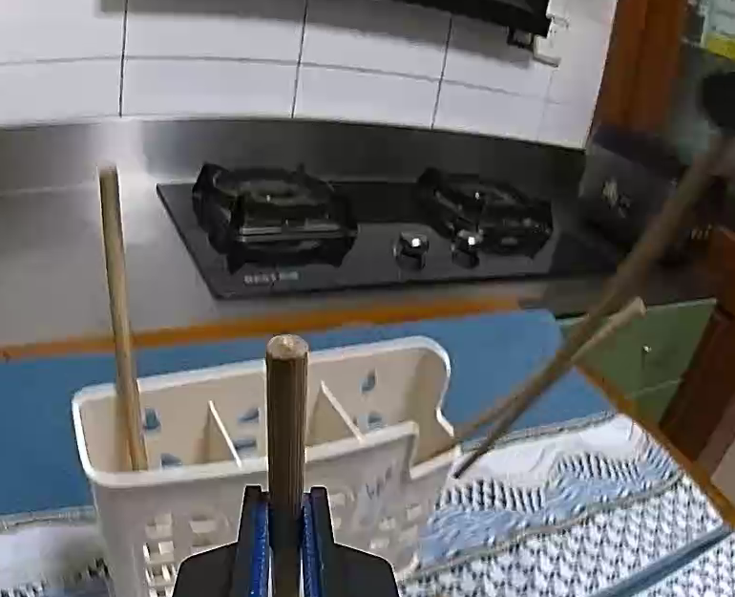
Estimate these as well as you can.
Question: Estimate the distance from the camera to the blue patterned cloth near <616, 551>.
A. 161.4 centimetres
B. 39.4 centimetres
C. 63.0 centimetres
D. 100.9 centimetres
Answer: B

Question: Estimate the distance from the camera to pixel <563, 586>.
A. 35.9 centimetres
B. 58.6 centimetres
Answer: A

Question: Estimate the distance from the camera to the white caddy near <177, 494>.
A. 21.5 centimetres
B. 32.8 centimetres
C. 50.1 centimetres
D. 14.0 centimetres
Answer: A

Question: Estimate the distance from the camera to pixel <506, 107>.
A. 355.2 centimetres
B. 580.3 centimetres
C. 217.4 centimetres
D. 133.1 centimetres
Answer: D

